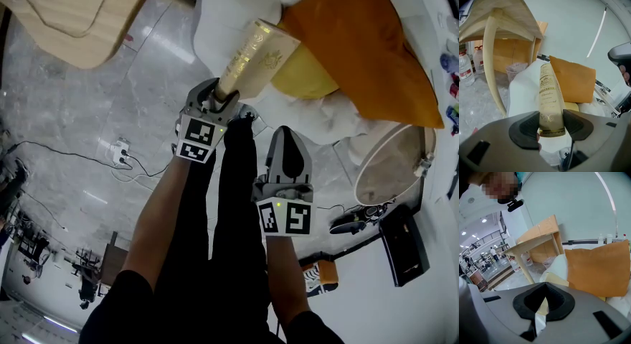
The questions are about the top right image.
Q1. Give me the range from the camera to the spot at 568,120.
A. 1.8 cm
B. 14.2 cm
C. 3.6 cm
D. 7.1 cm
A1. D

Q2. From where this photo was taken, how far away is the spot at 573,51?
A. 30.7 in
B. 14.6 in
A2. A

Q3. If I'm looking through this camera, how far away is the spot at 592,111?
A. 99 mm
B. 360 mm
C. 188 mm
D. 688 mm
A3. B

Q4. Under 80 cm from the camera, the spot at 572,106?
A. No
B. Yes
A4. B

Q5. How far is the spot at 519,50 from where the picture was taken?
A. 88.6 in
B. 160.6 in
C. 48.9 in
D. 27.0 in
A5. D

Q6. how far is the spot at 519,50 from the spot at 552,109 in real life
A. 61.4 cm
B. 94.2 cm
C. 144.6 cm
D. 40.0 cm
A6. B

